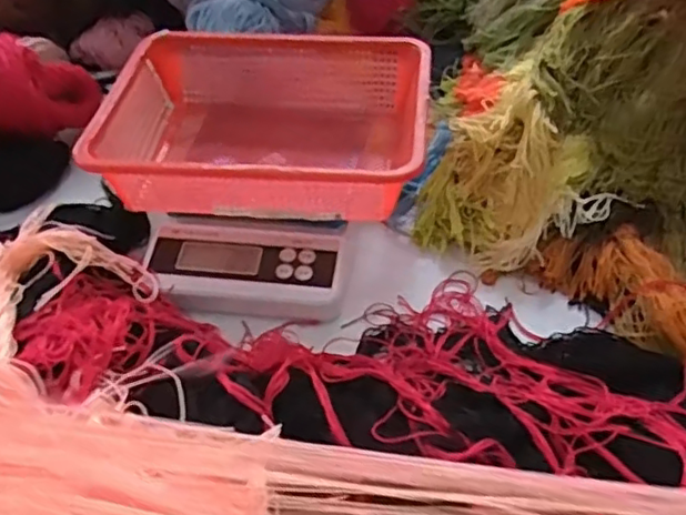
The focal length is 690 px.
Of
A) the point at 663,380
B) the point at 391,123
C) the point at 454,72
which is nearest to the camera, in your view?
the point at 663,380

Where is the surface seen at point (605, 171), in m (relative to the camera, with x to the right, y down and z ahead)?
(0.203, -0.067, 0.531)

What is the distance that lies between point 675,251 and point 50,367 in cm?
45.1

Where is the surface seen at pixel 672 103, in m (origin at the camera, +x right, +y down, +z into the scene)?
(0.259, -0.121, 0.540)

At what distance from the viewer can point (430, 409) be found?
1.345ft

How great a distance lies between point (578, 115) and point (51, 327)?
41.8 cm

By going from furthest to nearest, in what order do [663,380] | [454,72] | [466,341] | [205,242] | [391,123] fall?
[454,72]
[391,123]
[205,242]
[466,341]
[663,380]

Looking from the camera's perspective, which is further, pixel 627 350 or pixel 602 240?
pixel 602 240

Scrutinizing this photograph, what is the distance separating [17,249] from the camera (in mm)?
509

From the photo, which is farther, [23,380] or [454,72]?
[454,72]

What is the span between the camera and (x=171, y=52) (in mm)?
605

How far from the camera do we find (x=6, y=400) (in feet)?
1.323

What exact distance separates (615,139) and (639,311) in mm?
140

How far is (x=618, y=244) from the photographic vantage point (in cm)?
51.1

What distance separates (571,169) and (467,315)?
14.3cm

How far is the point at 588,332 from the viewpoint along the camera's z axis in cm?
47.0

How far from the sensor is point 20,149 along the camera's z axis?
2.025 ft

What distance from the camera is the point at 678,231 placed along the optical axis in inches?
21.05

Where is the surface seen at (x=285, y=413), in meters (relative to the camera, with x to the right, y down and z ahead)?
(-0.035, 0.095, 0.420)

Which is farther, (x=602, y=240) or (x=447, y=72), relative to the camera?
(x=447, y=72)

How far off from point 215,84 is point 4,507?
0.433 m

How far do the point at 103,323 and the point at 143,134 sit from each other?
0.653 ft

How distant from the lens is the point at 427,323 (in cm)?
49.5
